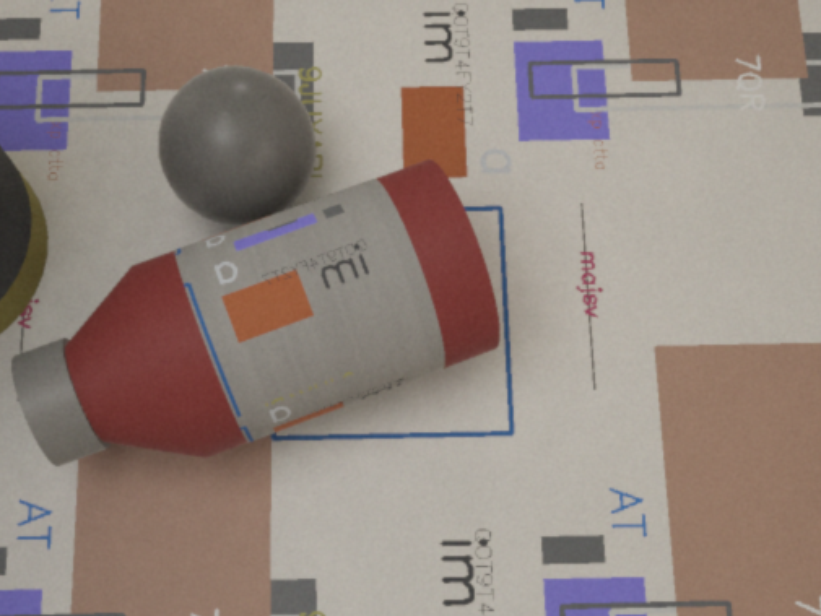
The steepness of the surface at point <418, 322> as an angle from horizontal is 45°.
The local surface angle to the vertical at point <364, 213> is 66°.
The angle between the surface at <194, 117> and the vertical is 66°.
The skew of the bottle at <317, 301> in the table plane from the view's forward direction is 64°.
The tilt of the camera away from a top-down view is 18°.
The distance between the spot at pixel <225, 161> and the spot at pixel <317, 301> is 0.050m.
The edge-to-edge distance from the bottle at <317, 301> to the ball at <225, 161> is 0.005m.
